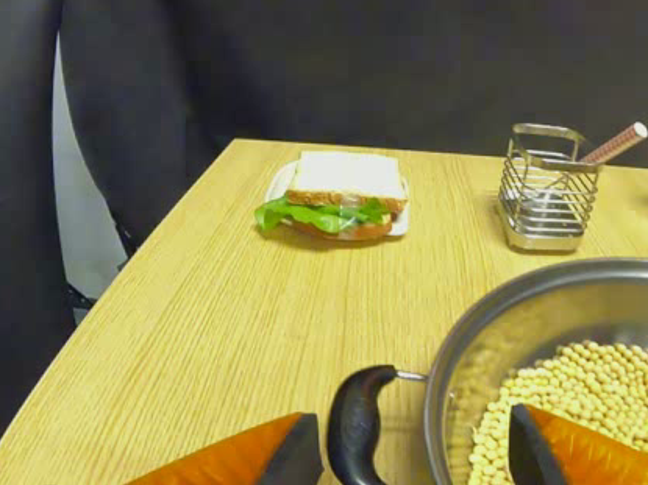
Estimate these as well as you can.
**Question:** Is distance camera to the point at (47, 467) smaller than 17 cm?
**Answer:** No.

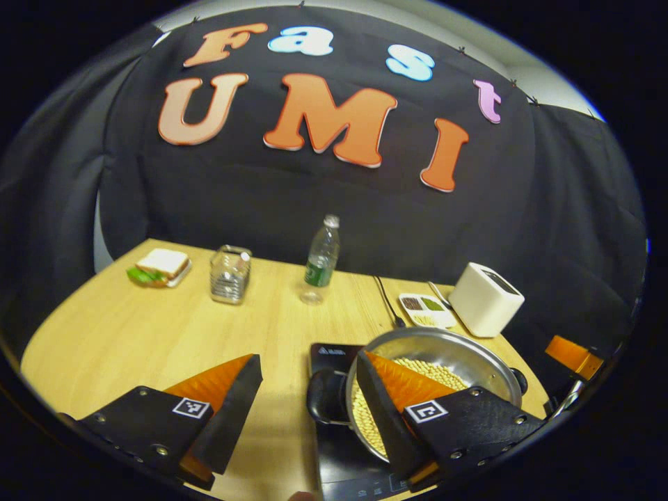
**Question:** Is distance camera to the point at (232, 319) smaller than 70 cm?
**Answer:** Yes.

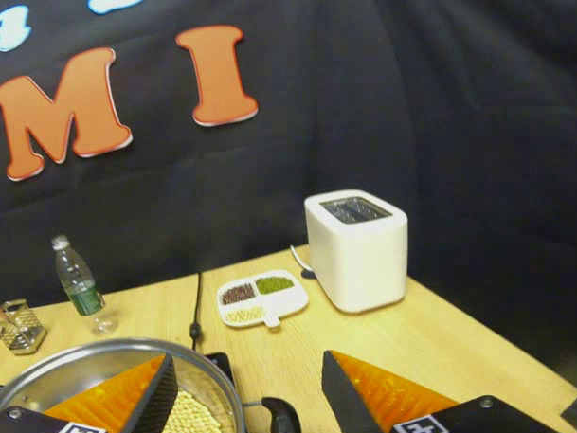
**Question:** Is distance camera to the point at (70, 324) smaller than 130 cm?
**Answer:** Yes.

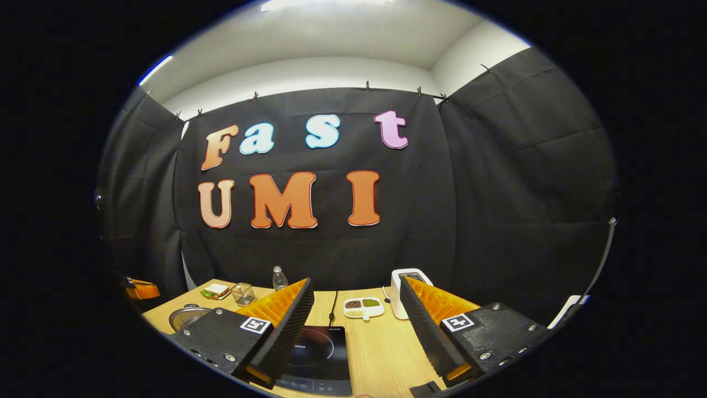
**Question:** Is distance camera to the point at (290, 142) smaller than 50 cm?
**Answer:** No.

